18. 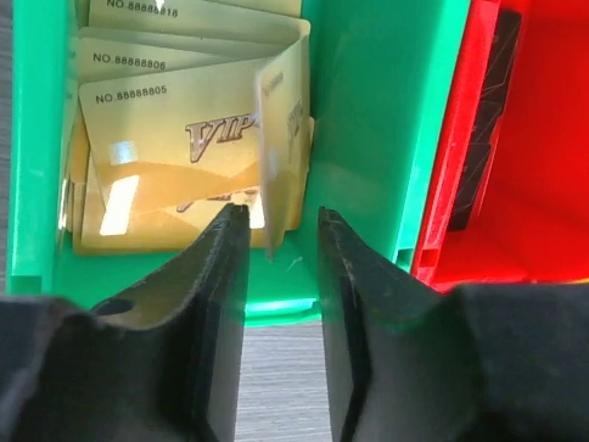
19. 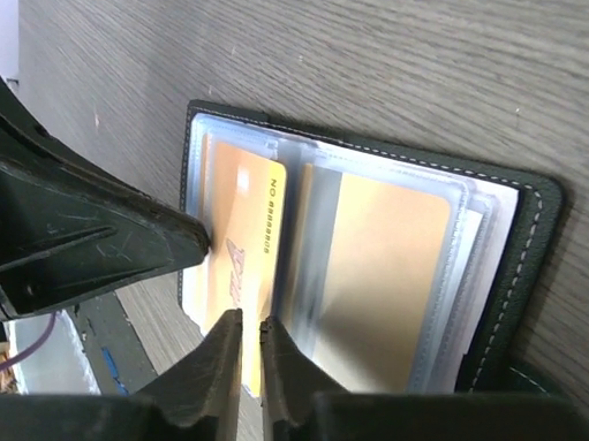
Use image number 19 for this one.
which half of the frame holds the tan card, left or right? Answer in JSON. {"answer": "right"}
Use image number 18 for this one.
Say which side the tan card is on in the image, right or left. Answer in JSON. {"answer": "left"}
